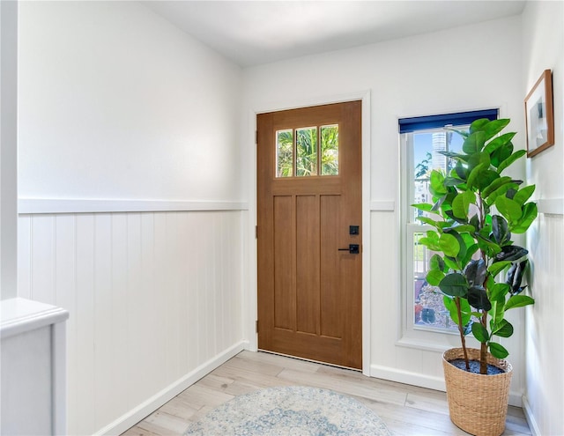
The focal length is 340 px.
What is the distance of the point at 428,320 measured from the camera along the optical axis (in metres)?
2.50

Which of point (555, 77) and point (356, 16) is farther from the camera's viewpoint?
point (356, 16)

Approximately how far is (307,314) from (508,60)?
2282mm

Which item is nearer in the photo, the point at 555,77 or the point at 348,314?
the point at 555,77

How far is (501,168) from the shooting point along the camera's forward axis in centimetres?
184

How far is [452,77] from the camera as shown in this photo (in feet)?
7.62

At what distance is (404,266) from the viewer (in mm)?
2545

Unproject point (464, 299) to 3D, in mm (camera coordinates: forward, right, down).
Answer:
(1940, 1040, 461)

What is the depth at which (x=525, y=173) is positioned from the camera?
2104mm

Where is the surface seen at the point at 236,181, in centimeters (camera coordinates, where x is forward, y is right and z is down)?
(296, -39, -31)

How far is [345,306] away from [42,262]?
2.00 m

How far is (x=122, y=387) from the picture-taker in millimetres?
1923

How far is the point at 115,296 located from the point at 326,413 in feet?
4.63

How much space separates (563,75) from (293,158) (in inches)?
71.5

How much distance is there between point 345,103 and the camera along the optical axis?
2648 mm

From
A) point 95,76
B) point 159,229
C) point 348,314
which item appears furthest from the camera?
point 348,314

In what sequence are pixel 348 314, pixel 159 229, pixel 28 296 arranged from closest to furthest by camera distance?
pixel 28 296 → pixel 159 229 → pixel 348 314

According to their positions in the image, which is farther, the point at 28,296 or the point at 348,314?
the point at 348,314

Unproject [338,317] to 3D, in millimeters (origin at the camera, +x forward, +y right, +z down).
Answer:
(2691, 448, 785)

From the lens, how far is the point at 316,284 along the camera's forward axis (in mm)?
2775

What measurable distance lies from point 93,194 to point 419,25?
229 cm

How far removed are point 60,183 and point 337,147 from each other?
1.88 metres

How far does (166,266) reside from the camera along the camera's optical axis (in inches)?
87.7
